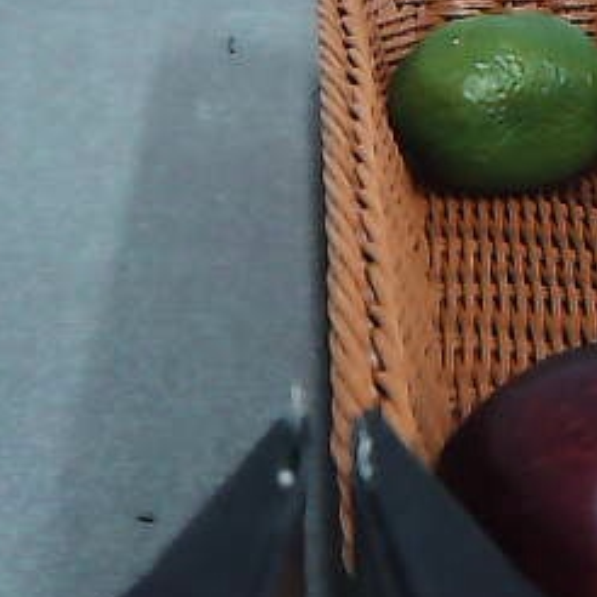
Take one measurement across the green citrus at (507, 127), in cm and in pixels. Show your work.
Actual size ≈ 5.7 cm
Edge pixels: (499, 14), (512, 193)
Size in pixels = √((512 − 499)² + (193 − 14)²) = 179 px
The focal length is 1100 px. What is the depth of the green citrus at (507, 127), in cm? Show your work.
Depth = focal length × actual size ÷ size in pixels = 1100 × 5.7 ÷ 179 = 35.0 cm
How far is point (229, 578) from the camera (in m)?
0.090
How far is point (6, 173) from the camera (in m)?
0.371
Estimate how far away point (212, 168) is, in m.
0.386
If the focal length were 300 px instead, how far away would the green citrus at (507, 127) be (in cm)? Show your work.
Depth = focal length × actual size ÷ size in pixels = 300 × 5.7 ÷ 179 = 9.6 cm
